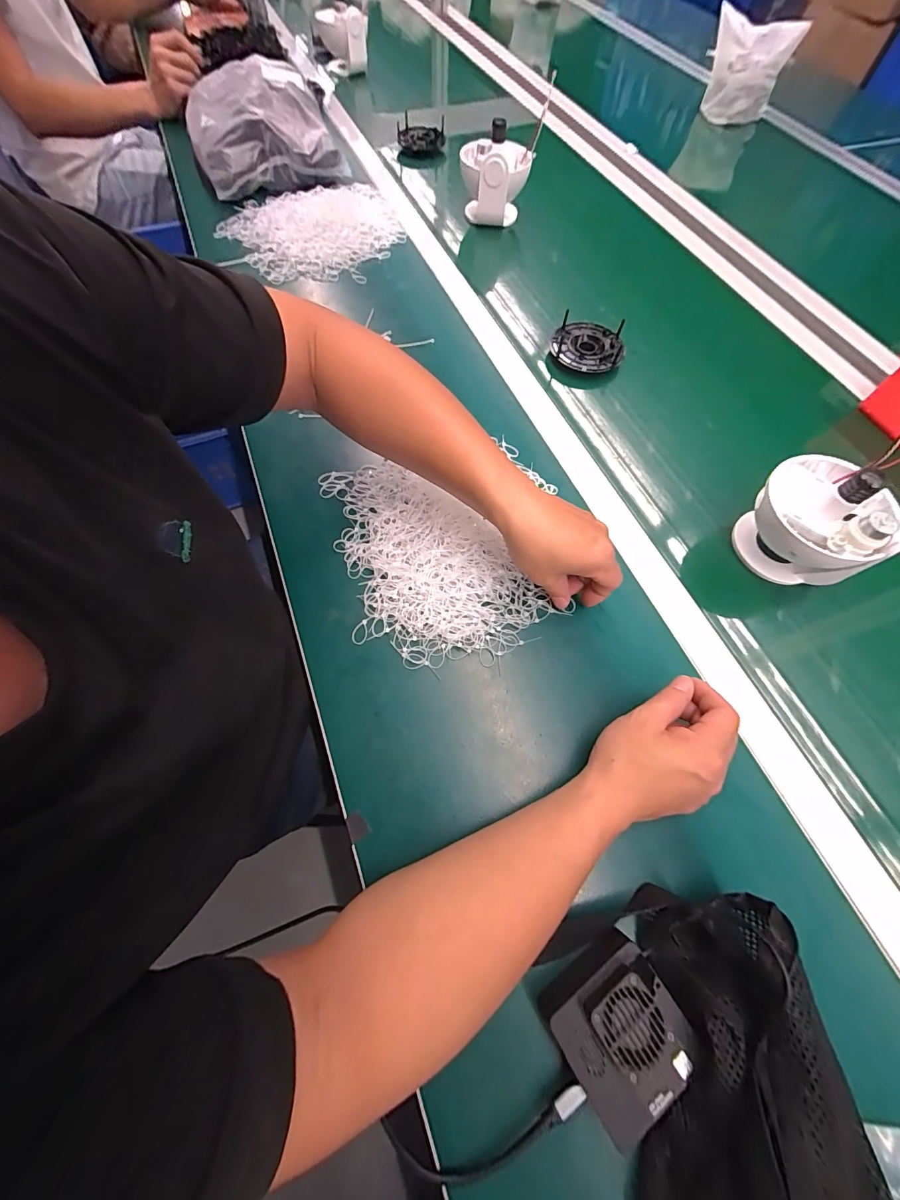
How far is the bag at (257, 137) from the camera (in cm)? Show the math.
Edge pixels: (234, 61), (279, 194)
Physical size ≈ 25.7 cm
Size in pixels = √((279 - 234)² + (194 - 61)²) = 140 px
Focal length ≈ 400 px
Distance from the camera = focal length · physical size / size in pixels = 400 · 25.7 / 140 = 73.4 cm
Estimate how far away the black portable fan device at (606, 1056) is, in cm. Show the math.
Edge pixels: (574, 959), (667, 1110)
Physical size ≈ 11.3 cm
Size in pixels = √((667 - 574)² + (1110 - 959)²) = 177 px
Distance from the camera = focal length · physical size / size in pixels = 400 · 11.3 / 177 = 25.5 cm
